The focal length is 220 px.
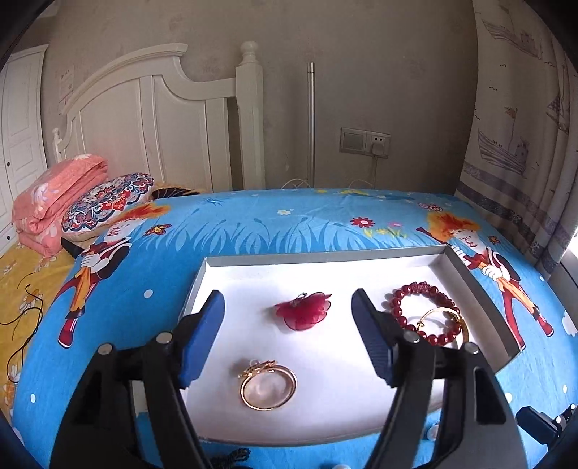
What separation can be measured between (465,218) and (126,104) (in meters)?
1.227

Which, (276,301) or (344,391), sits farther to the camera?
(276,301)

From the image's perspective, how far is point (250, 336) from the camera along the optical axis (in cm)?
17.3

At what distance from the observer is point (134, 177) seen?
0.595 metres

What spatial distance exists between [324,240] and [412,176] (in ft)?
2.005

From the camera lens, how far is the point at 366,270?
0.751 ft

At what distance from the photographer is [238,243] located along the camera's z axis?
294 millimetres

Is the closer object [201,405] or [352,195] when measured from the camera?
[201,405]

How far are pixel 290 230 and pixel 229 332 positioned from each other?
179mm

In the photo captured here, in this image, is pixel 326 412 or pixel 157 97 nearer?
pixel 326 412

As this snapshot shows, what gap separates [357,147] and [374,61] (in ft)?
1.045

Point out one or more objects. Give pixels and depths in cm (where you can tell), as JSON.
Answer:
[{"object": "grey tray", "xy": [455, 259], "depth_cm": 21.3}, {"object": "red bead bracelet", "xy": [426, 311]}, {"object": "folded pink quilt", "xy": [54, 202]}, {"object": "curtain", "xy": [523, 125]}, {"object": "red petal-shaped brooch", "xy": [303, 313], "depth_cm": 17.6}, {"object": "gold ring", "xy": [268, 386]}]

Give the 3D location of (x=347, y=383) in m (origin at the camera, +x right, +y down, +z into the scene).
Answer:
(0.045, 0.110, 0.138)

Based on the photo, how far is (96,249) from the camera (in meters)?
0.266

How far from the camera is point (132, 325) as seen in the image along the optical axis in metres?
0.173

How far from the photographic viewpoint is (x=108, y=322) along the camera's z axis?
17.0 cm

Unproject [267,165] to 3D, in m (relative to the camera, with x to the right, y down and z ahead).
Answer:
(-0.074, -0.260, 0.771)

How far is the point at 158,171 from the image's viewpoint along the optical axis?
2.605 feet
